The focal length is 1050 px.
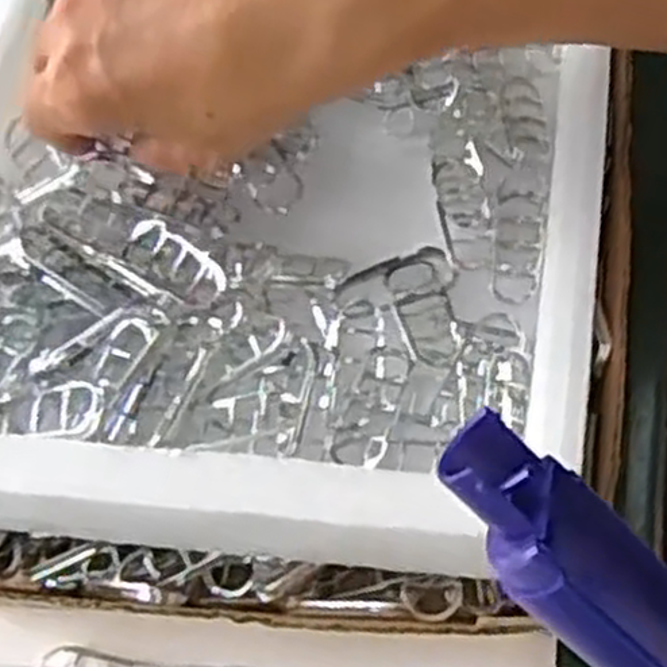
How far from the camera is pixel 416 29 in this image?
34.5 centimetres

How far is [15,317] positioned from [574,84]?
9.54 inches

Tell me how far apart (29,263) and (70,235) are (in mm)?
22

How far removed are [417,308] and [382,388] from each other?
3.7cm

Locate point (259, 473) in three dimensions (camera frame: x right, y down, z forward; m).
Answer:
(-0.024, 0.047, 0.365)

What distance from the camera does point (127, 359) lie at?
40.6 cm

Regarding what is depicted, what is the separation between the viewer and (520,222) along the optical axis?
0.426m

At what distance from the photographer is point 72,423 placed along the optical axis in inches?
15.62

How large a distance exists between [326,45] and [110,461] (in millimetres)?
159

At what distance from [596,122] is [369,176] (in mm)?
100

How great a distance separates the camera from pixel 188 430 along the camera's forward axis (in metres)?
0.397

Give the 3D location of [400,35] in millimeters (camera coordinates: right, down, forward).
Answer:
(23, -99, 346)

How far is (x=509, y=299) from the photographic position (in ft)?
1.340

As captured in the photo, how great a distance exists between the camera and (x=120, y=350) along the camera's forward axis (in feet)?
1.332

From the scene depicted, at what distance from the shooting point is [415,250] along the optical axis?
424 mm

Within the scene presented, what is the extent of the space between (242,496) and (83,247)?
136 mm

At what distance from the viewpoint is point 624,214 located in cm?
43.8

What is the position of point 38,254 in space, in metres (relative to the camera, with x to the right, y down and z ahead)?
(-0.113, -0.031, 0.432)
